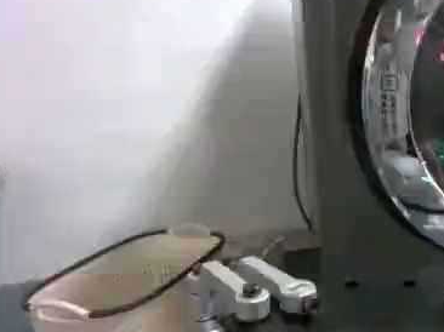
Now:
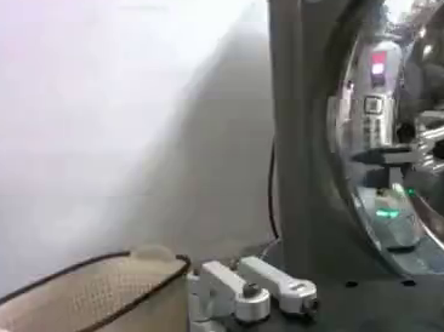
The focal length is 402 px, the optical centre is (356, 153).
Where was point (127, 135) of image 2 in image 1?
[156, 117]
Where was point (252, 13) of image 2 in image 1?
out of view
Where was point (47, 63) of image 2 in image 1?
[76, 50]
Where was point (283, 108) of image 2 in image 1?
[316, 89]
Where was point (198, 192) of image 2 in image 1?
[225, 171]
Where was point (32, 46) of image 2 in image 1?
[60, 34]
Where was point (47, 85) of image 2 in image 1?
[77, 71]
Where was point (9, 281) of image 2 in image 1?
[55, 259]
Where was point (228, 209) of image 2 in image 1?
[255, 186]
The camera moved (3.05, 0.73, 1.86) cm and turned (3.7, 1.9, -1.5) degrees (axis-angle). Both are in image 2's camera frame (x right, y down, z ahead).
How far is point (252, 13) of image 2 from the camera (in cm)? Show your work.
Same point in image 1: out of view, so can't triangulate
Depth by eye ≈ 122.1 cm
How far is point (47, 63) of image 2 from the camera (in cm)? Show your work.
Same point in image 1: (76, 50)
Lens distortion: small
With the camera's turn undone = (76, 50) rotated by (-3.7, -1.9, 1.5) degrees = (63, 68)
Shift in x = 63 - 47 = 16 px
Pixels from centre = 63 - 356 = -293 px
Depth = (focal length * move right - pixels from centre * move ahead) / shift = (402 * 3.05 - (-293) * 1.86) / 16 = (1226.1 - (-544.98)) / 16 = 1771.08 / 16 = 110.7 cm
